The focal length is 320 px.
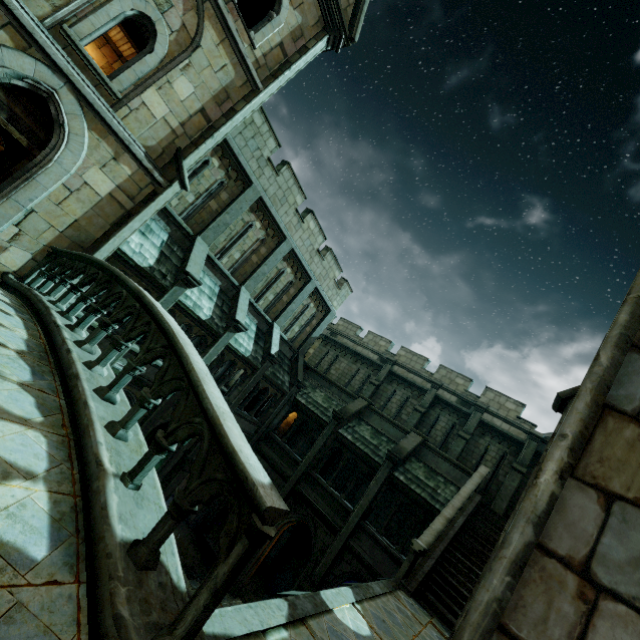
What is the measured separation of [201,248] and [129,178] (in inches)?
176

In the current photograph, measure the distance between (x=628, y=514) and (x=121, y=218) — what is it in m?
10.8

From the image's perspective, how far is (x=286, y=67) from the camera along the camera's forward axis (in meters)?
10.7

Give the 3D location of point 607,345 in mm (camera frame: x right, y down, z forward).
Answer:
(1598, 143, 1785)

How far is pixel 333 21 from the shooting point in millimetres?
11185

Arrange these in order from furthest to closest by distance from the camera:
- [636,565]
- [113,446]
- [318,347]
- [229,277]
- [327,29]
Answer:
[318,347] → [229,277] → [327,29] → [113,446] → [636,565]

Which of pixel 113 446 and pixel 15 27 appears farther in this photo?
pixel 15 27

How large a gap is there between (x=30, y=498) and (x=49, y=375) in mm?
2054

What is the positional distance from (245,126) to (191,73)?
4004mm

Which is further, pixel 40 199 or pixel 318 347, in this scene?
pixel 318 347

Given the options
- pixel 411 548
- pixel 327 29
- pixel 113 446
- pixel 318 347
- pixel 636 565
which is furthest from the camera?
pixel 318 347

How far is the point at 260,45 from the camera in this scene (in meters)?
10.0

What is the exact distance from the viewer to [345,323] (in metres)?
26.5

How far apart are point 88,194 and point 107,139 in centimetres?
144

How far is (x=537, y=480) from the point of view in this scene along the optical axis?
158cm

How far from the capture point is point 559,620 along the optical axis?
1.32 metres

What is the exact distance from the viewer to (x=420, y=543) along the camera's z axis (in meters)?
9.54

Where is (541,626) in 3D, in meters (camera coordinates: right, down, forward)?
(0.92, 1.27, 1.33)

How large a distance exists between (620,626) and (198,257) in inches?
530

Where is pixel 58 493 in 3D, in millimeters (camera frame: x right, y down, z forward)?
(-2237, 1483, 2747)

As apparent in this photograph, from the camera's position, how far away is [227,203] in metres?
13.7

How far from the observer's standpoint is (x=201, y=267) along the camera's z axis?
1277cm

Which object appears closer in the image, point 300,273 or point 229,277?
point 229,277
